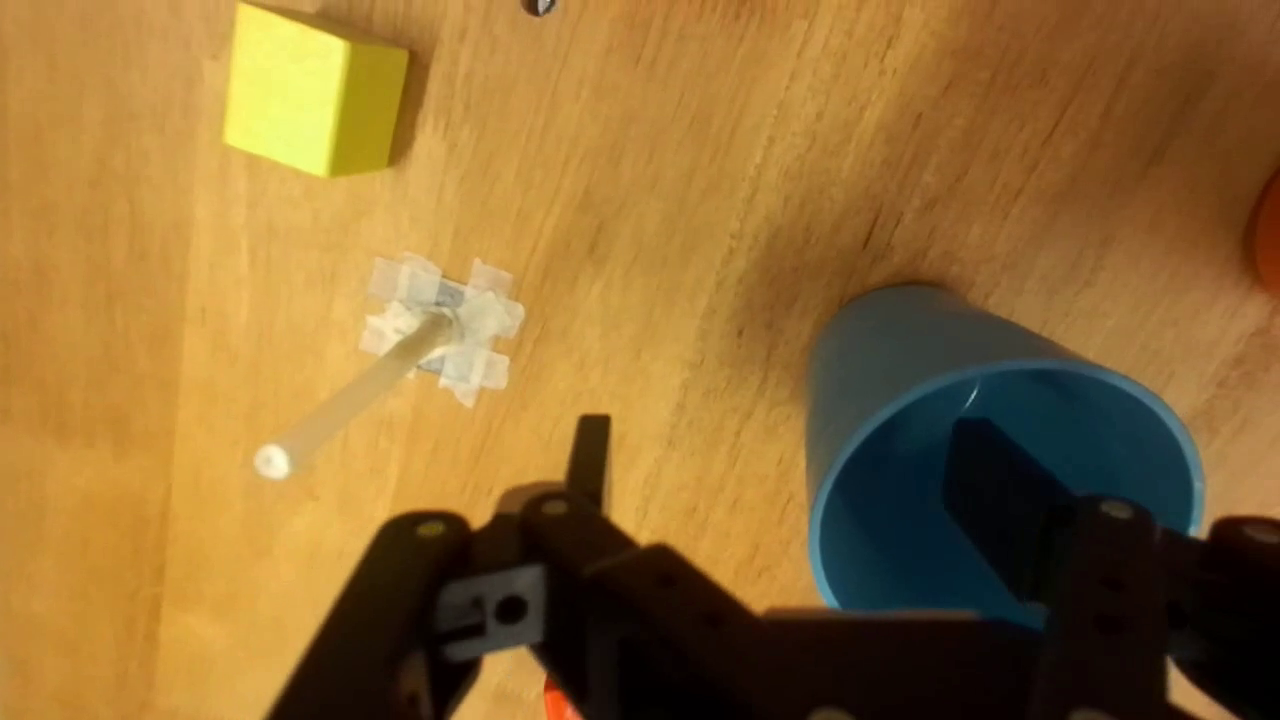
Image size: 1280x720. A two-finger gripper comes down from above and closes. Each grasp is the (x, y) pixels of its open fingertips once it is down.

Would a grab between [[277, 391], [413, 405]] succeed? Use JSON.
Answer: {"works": true}

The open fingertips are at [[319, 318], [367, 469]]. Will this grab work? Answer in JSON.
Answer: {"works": true}

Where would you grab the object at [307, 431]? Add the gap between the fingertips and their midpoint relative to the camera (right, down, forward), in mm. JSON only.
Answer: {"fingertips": [[305, 410], [390, 398]], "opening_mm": 21, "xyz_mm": [-67, 9, 166]}

